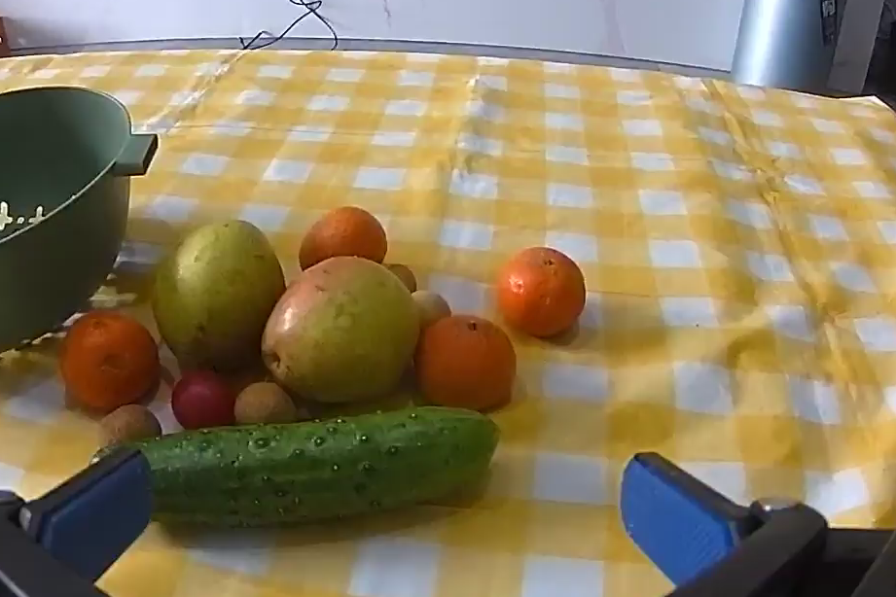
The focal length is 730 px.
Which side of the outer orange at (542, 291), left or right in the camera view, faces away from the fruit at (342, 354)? right
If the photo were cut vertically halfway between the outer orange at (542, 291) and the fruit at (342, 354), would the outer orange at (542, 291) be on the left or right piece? right
